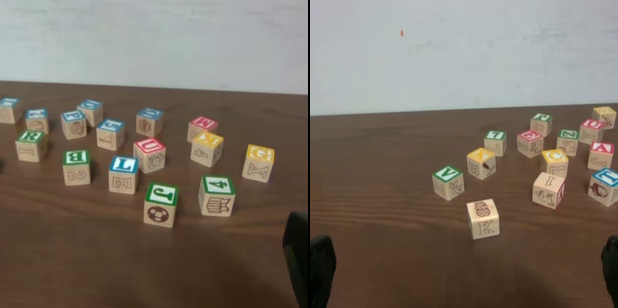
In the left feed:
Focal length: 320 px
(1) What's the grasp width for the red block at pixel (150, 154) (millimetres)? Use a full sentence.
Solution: The width across the red block at pixel (150, 154) works out to 40 millimetres.
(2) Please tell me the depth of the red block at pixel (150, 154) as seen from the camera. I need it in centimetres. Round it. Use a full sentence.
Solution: From where the picture was taken, the red block at pixel (150, 154) is about 38 centimetres away.
